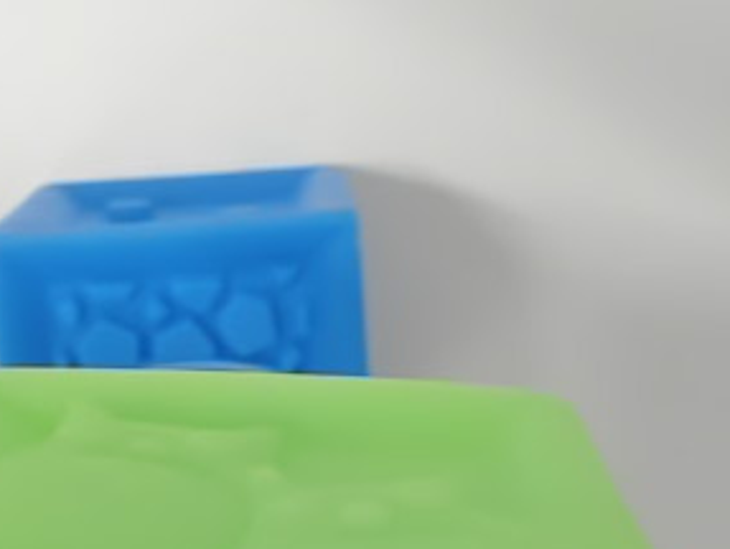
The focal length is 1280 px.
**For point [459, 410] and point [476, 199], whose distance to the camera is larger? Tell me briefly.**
The more distant is point [476, 199].

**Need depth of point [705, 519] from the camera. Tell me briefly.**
The camera is 24.9cm from point [705, 519].

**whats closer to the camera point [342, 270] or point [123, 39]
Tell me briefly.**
Point [342, 270] is in front.

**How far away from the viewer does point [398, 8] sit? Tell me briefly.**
About 22.6cm.

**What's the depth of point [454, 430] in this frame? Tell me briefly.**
The camera is 9.9cm from point [454, 430].

